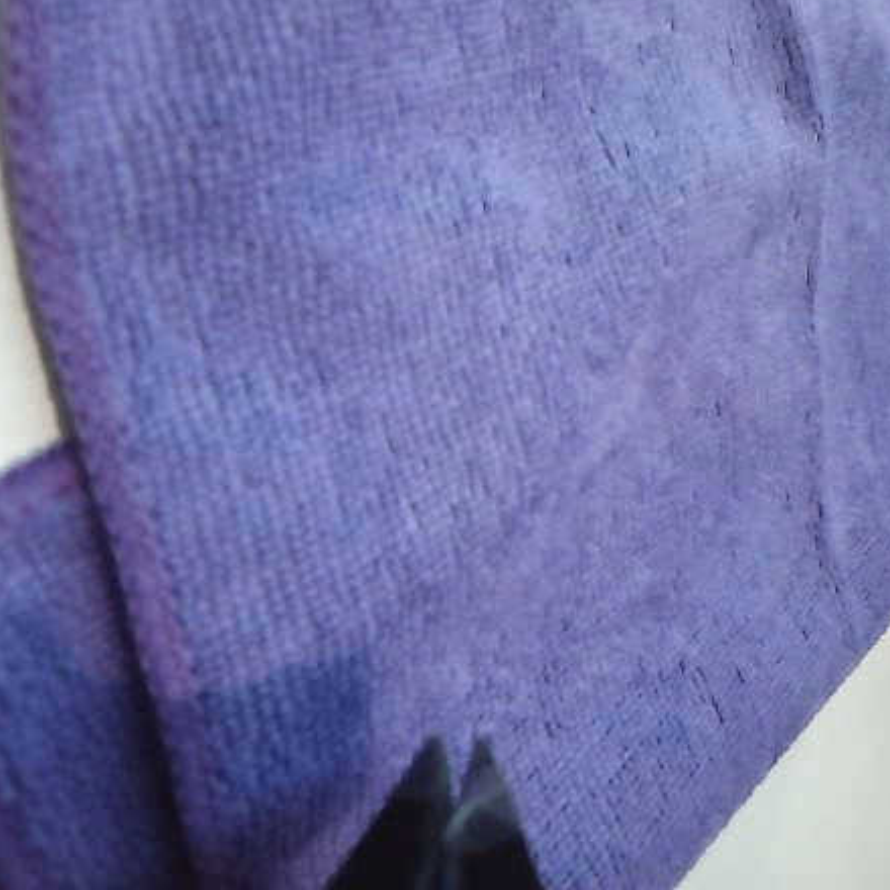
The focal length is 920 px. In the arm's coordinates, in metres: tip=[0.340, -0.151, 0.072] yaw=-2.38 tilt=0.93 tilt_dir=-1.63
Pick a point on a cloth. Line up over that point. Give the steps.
Cloth: pixel (543, 314)
Going straight down, the gripper lands at: (302, 713)
Gap right in the picture: about 0.038 m
Gap up in the picture: about 0.056 m
Picture right, in the arm's axes = (cos(yaw), sin(yaw)) = (cos(-2.38), sin(-2.38)) = (-0.724, -0.690)
Picture up, in the arm's axes = (-sin(yaw), cos(yaw)) = (0.690, -0.724)
Move = gap right * picture right + gap up * picture up = 0.038 * (-0.724, -0.690) + 0.056 * (0.690, -0.724) = (0.011, -0.067) m
Goal = tip + move = (0.340, -0.151) + (0.011, -0.067) = (0.351, -0.218) m
Distance to move = sqrt(0.011^2 + (-0.067)^2) = 0.068 m
Already lined up (within 0.02 m)? 0.068 >= 0.02, so no
